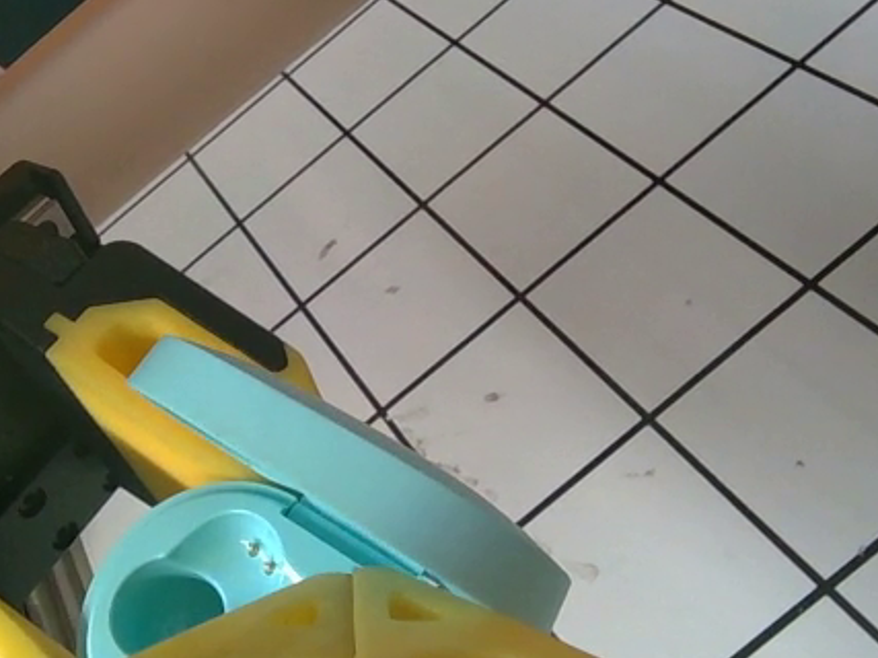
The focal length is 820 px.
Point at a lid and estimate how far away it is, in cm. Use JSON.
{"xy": [358, 478], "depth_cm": 11.2}
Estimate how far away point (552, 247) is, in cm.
45.9
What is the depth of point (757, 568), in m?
0.338
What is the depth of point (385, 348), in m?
0.475
